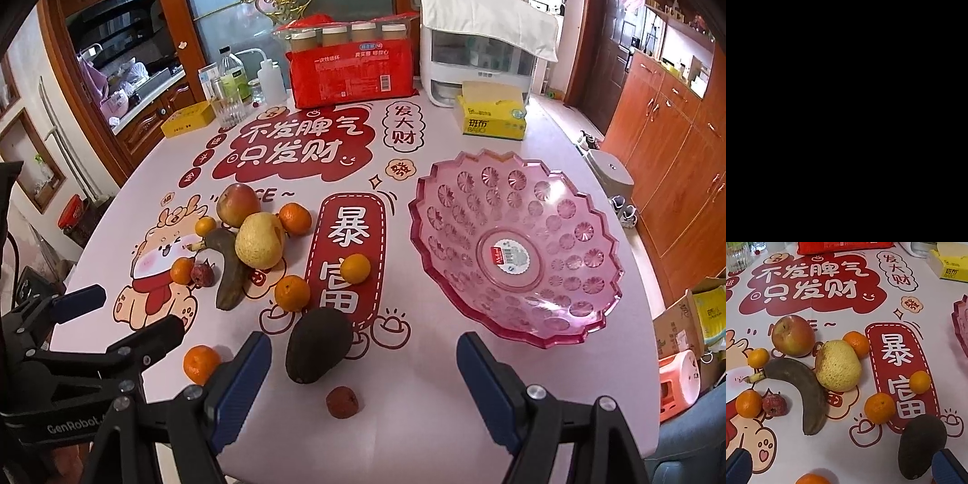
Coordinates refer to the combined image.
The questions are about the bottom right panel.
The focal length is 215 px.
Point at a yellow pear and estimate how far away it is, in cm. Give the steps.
Position in the image: (837, 365)
Edge pixels: (838, 339), (838, 392)
Size in pixels = 392 - 339 = 53 px
Actual size: about 6.8 cm
Distance from the camera = focal length * actual size / size in pixels = 215 * 6.8 / 53 = 27.6 cm
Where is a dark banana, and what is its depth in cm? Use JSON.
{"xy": [802, 390], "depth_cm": 28.8}
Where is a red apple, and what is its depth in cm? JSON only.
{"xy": [793, 335], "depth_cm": 30.2}
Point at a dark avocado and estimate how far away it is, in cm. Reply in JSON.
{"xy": [922, 445], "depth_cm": 22.6}
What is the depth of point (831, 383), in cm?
27.1
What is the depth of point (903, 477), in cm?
25.3
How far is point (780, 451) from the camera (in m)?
0.270
